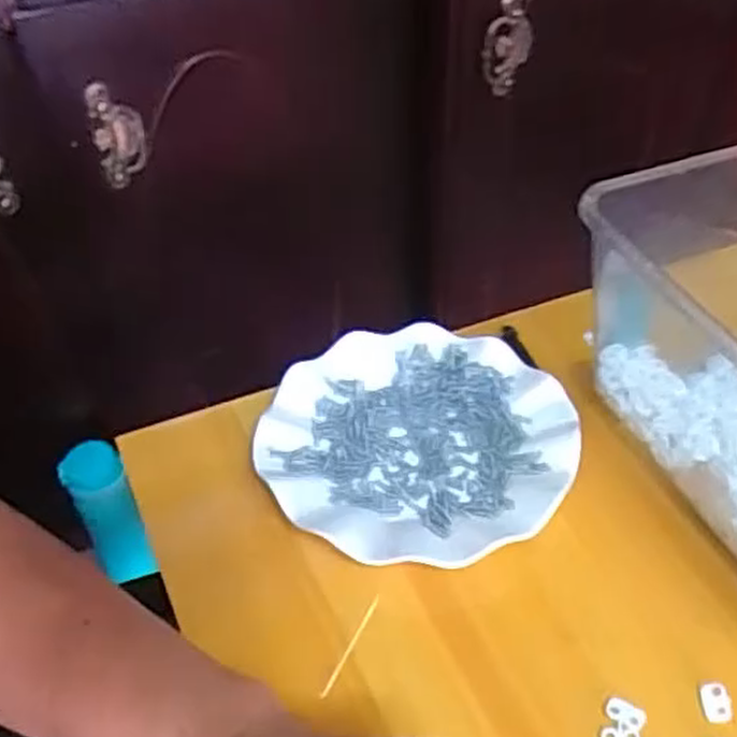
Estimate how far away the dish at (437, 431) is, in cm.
50.9
